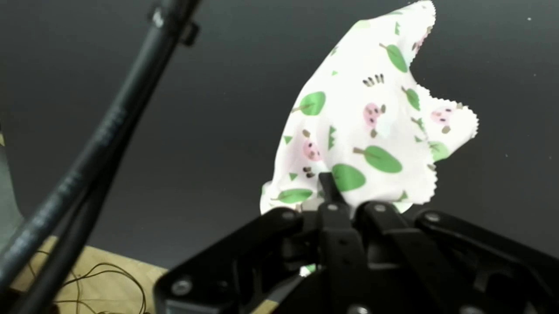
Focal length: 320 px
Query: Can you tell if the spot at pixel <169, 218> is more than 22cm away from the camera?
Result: Yes.
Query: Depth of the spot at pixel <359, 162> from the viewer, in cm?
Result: Around 14.3cm.
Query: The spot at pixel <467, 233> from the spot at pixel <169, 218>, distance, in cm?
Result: Around 49.7cm.
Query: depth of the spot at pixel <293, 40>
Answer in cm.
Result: Around 38.8cm.
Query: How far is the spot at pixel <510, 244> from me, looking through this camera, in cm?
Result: Around 10.5cm.
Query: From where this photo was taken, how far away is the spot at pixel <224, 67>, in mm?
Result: Around 418mm.
